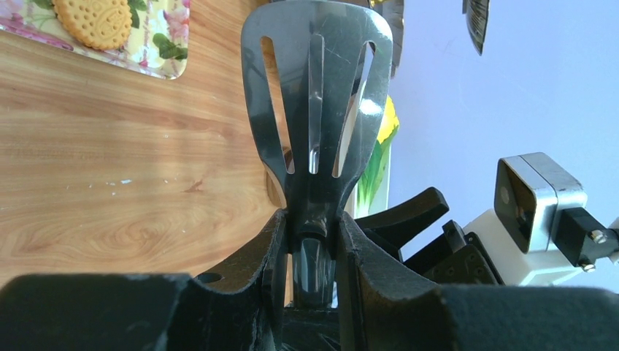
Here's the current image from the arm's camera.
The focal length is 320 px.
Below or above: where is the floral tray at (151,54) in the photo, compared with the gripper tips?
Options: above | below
above
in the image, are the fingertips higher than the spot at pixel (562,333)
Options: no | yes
yes
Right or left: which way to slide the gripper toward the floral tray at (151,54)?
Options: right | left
left
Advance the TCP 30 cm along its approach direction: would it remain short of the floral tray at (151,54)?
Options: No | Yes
No
